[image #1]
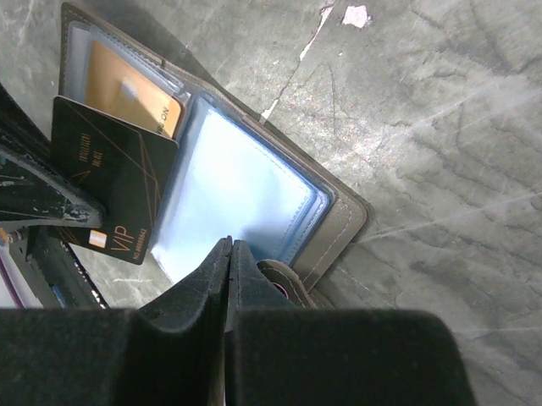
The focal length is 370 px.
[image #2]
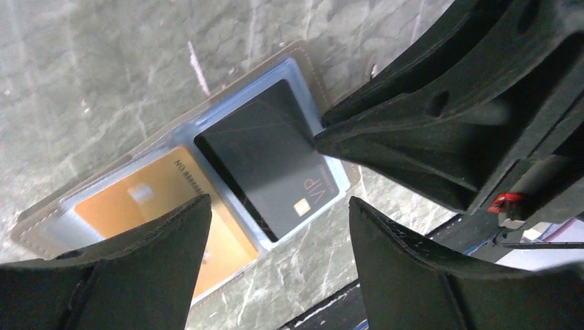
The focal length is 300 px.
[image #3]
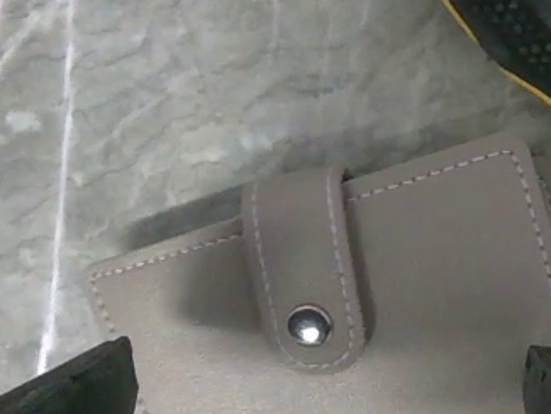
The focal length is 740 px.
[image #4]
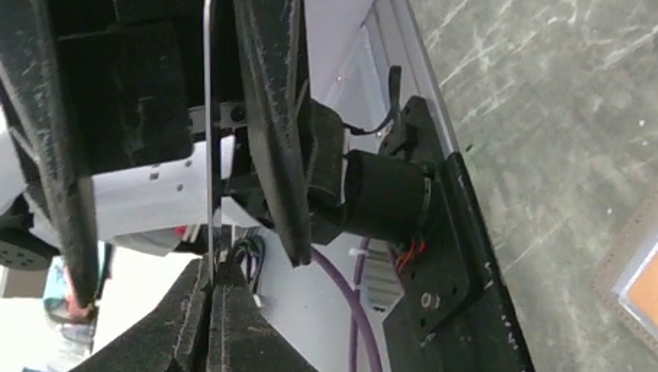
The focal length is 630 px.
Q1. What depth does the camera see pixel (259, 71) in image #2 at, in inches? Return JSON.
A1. {"result_in": 5.9}

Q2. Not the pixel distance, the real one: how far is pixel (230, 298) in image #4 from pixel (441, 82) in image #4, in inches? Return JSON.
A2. {"result_in": 17.3}

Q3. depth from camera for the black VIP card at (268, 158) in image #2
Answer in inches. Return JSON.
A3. {"result_in": 6.3}

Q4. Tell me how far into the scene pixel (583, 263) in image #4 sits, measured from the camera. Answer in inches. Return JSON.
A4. {"result_in": 13.3}

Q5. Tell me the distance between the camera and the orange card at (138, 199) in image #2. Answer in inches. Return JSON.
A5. {"result_in": 5.6}

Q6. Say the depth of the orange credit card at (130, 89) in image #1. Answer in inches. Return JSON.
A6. {"result_in": 6.1}

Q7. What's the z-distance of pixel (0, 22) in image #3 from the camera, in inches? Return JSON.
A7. {"result_in": 7.1}

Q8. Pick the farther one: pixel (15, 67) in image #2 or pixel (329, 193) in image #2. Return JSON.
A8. {"result": "pixel (329, 193) in image #2"}

